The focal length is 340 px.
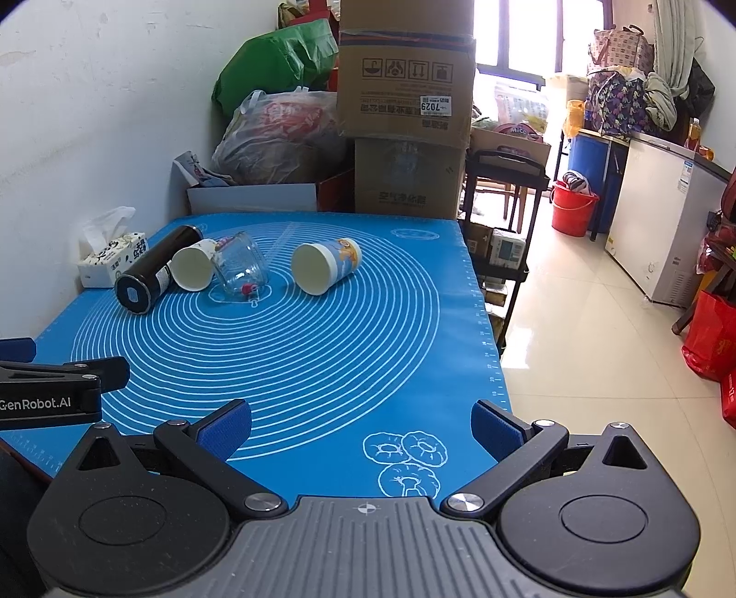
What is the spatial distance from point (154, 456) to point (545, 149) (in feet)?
2.865

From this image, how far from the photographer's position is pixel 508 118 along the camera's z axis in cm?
68.7

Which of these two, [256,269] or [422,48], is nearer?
[256,269]

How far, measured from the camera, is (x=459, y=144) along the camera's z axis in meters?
0.584

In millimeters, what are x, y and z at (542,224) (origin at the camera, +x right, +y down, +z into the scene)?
(1219, -683, 2122)

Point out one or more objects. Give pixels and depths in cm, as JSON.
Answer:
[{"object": "tiled floor", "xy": [598, 368], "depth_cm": 101.4}, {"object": "black cart", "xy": [506, 271], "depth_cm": 83.6}]

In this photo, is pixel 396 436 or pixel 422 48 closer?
pixel 396 436

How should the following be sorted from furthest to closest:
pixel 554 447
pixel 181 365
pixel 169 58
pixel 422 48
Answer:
pixel 169 58, pixel 422 48, pixel 181 365, pixel 554 447

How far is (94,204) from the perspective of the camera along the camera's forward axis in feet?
1.575

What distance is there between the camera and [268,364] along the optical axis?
352 mm

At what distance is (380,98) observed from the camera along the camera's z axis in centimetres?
55.5

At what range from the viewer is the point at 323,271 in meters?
0.434

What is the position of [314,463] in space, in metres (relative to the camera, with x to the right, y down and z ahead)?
(-0.043, 0.114, 0.259)

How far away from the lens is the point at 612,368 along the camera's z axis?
1010 millimetres

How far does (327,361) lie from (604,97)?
235.3 centimetres

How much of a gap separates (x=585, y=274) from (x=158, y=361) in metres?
1.900

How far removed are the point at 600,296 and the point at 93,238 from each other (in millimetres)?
1881

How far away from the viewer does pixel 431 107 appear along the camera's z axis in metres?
0.549
